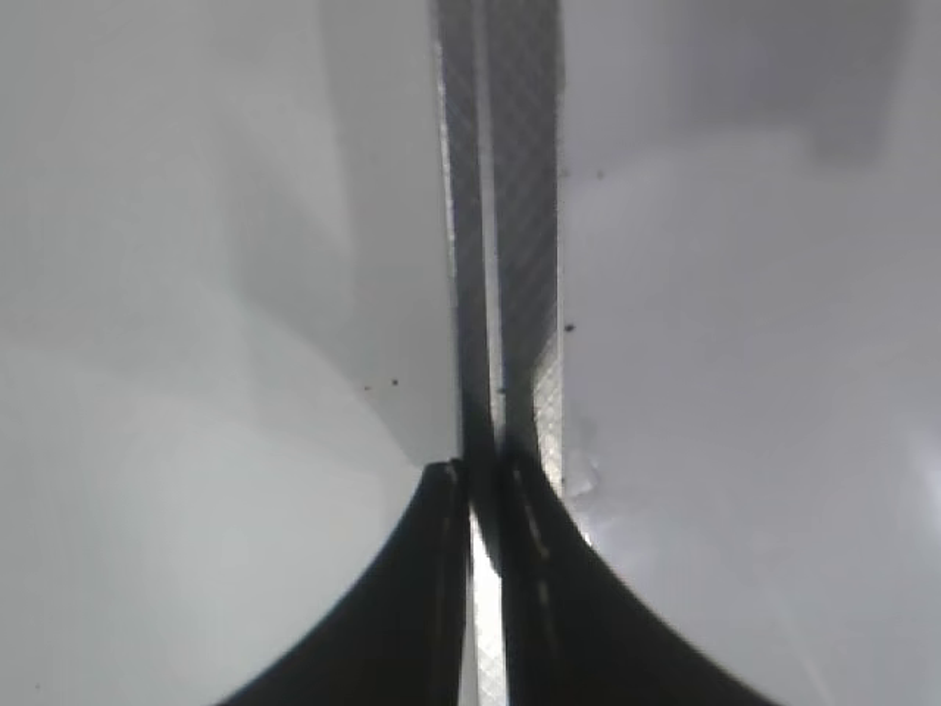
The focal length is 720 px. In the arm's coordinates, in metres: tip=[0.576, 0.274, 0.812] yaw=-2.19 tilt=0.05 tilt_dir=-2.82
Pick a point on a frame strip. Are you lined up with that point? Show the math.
Frame strip: at (516, 221)
Spot straight below the gripper: (482, 492)
Offset right in the picture ~ 0.005 m
Offset up in the picture ~ 0.051 m
Picture right, in the arm's axes = (cos(yaw), sin(yaw)) = (cos(-2.19), sin(-2.19)) = (-0.580, -0.814)
Picture up, in the arm's axes = (-sin(yaw), cos(yaw)) = (0.814, -0.580)
Move = offset right * picture right + offset up * picture up = 0.005 * (-0.580, -0.814) + 0.051 * (0.814, -0.580) = (0.039, -0.034) m
Goal = tip + move = (0.576, 0.274) + (0.039, -0.034) = (0.615, 0.240) m
Distance to move = sqrt(0.039**2 + (-0.034)**2) = 0.052 m
Lined up (within 0.02 m)? 0.052 >= 0.02, so no
